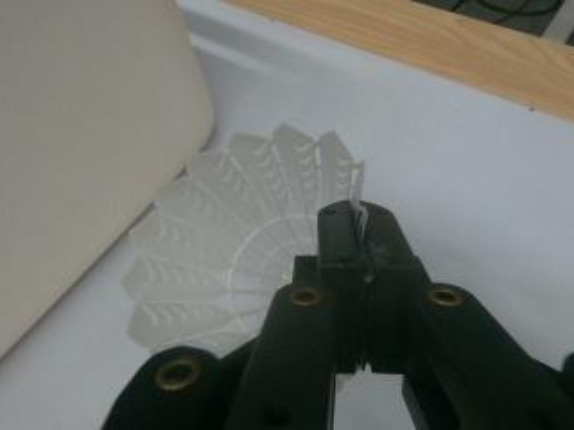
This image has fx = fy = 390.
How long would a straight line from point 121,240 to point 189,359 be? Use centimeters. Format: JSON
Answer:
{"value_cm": 17.4}
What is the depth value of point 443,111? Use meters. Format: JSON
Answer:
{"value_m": 0.237}
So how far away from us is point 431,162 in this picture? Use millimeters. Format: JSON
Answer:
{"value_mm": 220}
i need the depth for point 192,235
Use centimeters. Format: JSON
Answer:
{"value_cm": 16.4}
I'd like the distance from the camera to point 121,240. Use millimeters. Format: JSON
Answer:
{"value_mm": 219}
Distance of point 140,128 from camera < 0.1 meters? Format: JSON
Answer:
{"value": false}
